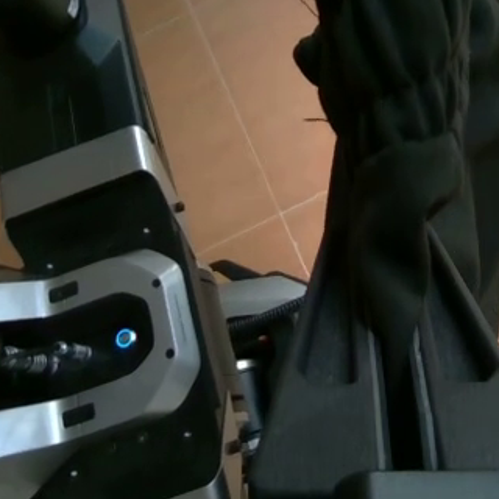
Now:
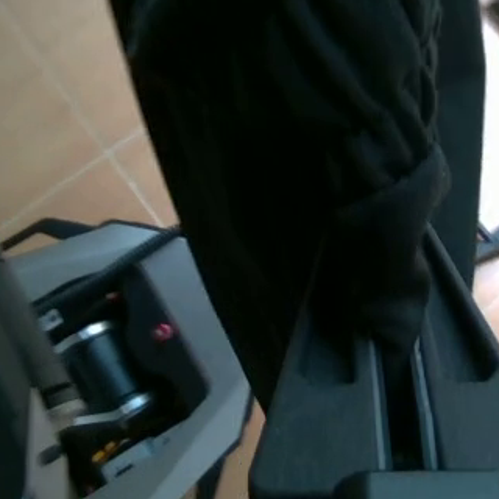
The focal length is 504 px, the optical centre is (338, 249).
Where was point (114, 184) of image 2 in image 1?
[281, 242]
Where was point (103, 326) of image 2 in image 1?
[249, 363]
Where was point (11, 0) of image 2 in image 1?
[235, 82]
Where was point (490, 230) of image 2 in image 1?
out of view
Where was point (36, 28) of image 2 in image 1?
[248, 106]
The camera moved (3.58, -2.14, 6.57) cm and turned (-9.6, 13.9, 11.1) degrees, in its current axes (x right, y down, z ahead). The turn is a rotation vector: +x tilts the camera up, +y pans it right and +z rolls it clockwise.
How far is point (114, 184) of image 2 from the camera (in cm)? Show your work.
Match in image 1: (281, 242)
Lens distortion: small
Corrected for the turn = (281, 242) rotated by (9.6, -13.9, -11.1) degrees = (141, 178)
Disparity in x = 141 - 114 = 27 px
Pixels from centre = 141 - 338 = -197 px
Depth = (focal length · move right - pixels from centre · move ahead) / disparity = (504 · 3.58 - (-197) · 6.57) / 27 = (1804.32 - (-1294.29)) / 27 = 3098.61 / 27 = 114.8 cm
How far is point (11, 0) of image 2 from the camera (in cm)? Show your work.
Match in image 1: (235, 82)
Lens distortion: too large to triangulate
Depth ≈ 117.6 cm
